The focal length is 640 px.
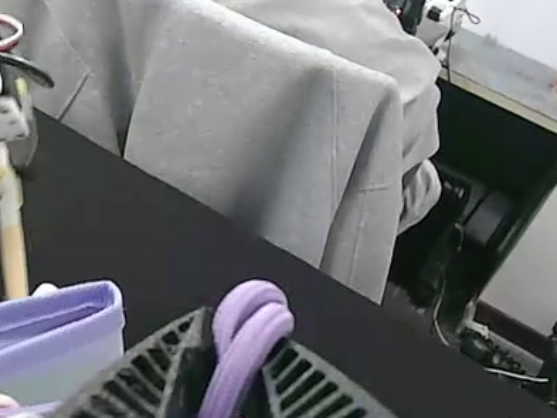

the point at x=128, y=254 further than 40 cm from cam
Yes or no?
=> yes
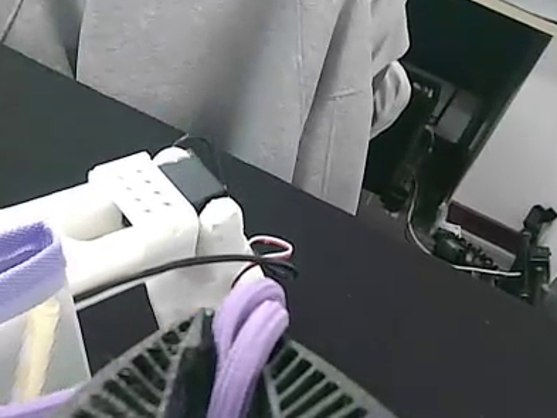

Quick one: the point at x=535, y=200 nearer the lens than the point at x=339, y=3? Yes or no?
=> no
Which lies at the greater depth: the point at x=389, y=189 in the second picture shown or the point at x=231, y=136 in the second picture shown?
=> point at x=389, y=189 in the second picture shown
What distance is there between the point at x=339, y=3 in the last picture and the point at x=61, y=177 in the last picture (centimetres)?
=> 33
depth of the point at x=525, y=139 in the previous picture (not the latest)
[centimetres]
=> 193
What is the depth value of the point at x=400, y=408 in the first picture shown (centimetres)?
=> 53
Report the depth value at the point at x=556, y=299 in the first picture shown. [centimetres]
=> 201
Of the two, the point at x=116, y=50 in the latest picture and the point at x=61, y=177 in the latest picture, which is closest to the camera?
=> point at x=61, y=177 in the latest picture
